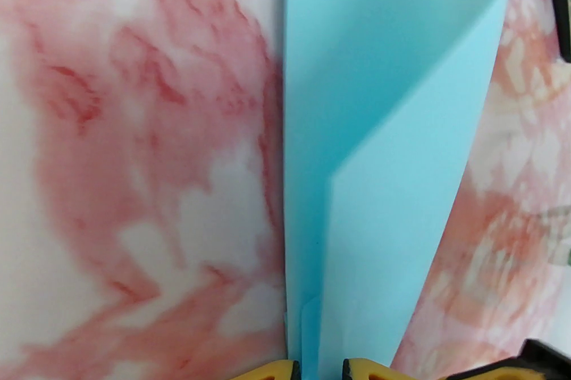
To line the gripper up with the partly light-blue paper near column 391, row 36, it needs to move 27 mm to the right.
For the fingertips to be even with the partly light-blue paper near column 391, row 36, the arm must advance 44 mm.
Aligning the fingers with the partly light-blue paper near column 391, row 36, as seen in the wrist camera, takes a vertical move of 74 mm up.
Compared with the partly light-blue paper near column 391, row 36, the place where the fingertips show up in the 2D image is lower.
